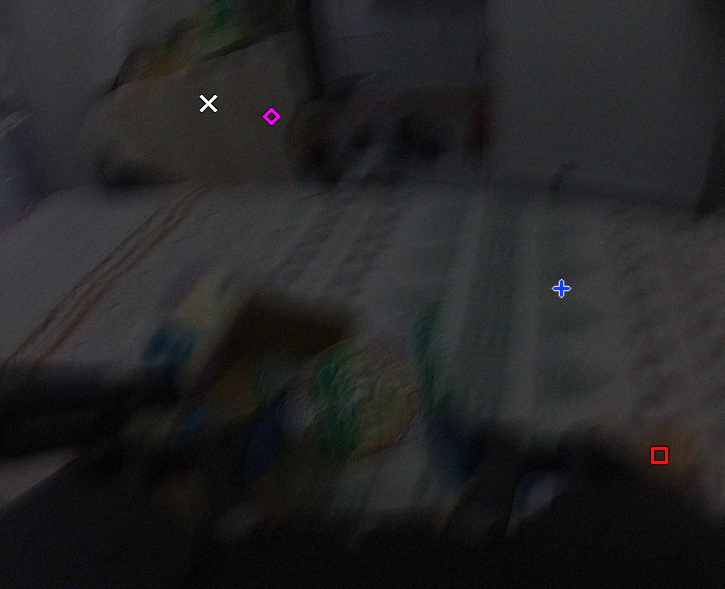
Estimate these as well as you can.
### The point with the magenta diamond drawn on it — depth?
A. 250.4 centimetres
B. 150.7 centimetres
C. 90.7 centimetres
C. 90.7 centimetres

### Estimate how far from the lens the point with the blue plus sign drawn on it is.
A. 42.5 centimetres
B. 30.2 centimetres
A. 42.5 centimetres

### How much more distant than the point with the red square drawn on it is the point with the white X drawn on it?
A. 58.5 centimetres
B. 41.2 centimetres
A. 58.5 centimetres

